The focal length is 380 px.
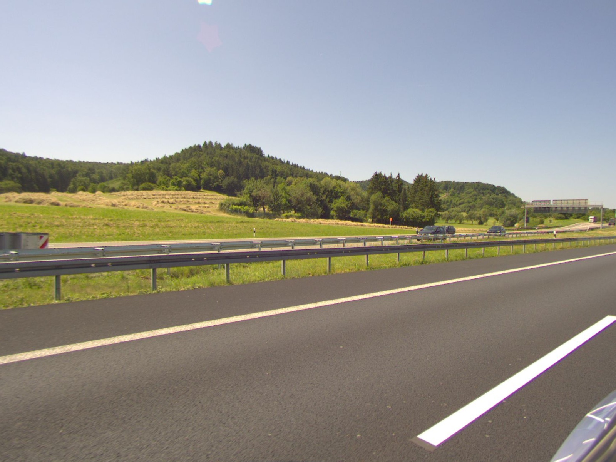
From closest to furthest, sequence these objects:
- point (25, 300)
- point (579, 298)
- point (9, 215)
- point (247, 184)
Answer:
point (25, 300)
point (579, 298)
point (9, 215)
point (247, 184)

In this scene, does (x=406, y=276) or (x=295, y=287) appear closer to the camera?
(x=295, y=287)

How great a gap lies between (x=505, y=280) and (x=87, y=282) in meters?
11.1

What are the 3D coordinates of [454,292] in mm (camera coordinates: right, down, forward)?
(3299, 1324, 8763)

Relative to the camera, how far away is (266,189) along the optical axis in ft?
223

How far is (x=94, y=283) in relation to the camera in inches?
367

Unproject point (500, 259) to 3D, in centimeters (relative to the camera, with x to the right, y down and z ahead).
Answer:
(896, 126, 1826)

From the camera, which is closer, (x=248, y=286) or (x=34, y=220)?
(x=248, y=286)

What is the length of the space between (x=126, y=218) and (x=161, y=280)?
89.8ft

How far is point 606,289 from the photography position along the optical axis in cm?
939

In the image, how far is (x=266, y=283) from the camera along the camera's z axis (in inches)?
393

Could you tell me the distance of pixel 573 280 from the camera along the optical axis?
11.1 m

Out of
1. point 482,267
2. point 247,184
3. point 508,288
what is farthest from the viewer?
point 247,184

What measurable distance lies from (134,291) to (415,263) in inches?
438

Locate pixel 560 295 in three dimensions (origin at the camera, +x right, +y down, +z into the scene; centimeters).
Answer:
(537, 133, 840)

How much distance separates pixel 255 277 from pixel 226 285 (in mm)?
1217

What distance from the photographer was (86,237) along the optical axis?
29.3 m

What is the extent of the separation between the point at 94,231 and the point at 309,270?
2544 centimetres

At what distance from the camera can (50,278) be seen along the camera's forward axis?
358 inches

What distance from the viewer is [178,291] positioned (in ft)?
28.2

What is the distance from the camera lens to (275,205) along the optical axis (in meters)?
79.4

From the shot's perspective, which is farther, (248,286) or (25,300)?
(248,286)

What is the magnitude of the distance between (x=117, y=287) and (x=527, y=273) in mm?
12310
